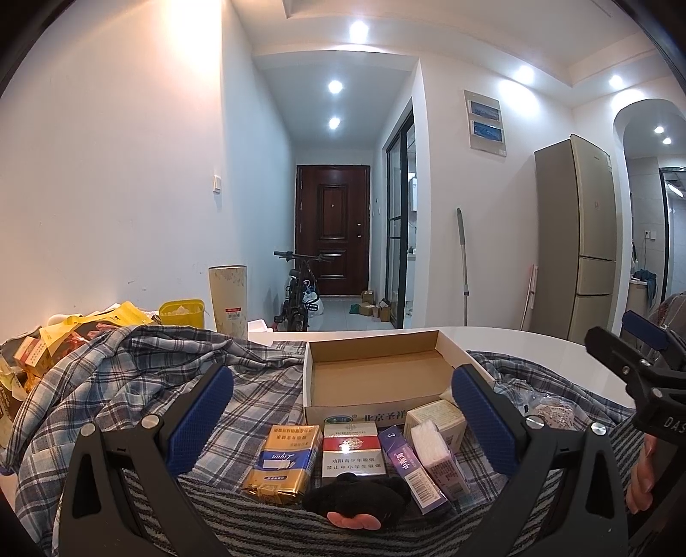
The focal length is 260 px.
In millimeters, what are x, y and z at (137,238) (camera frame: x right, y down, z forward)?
(-677, -168, 665)

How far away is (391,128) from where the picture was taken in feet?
8.258

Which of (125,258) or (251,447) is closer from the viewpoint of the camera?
(251,447)

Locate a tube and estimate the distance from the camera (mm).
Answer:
(228, 300), 481 mm

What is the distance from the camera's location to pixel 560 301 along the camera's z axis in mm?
1356

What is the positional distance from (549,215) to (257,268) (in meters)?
2.386

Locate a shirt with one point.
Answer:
[128,377]

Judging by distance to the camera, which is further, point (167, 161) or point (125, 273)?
point (167, 161)

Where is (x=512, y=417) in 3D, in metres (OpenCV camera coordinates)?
(0.055, 0.041, 0.064)

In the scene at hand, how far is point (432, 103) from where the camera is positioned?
1.402m

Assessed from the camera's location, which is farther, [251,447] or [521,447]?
[251,447]

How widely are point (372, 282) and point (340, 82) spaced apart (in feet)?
9.424

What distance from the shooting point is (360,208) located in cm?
412.0

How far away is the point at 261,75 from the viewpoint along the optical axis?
1.610 meters

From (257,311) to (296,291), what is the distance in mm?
517

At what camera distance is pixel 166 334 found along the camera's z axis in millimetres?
345

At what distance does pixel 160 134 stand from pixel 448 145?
5.366ft

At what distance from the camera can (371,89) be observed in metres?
1.966

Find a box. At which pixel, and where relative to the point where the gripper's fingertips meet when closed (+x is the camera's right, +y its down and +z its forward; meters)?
[377, 377], offset (0.054, 0.100, 0.255)

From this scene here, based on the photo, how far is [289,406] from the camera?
32.2 centimetres
